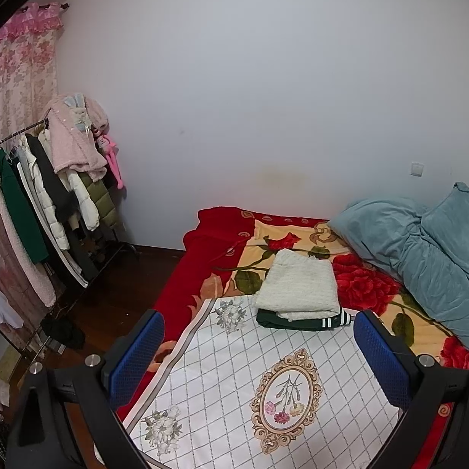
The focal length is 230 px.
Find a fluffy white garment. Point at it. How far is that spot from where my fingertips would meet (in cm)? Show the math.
Where the fingertips would meet: pixel (256, 303), depth ≈ 13.1 cm
Fluffy white garment: pixel (299, 286), depth ≈ 82.2 cm
Forward = object depth − fingertip depth = 82.2 − 13.1 = 69.1 cm
Right of the fingertips ≈ 15.3 cm
Down from the fingertips ≈ 12.3 cm
Distance = √(forward² + right² + down²) = √(69.1² + 15.3² + 12.3²) = 71.8 cm
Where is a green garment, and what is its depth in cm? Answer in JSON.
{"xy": [267, 318], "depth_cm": 82.6}
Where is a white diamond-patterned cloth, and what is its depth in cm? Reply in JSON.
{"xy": [206, 385], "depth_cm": 64.7}
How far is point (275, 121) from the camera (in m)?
1.141
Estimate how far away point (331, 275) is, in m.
0.857
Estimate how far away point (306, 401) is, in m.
0.597
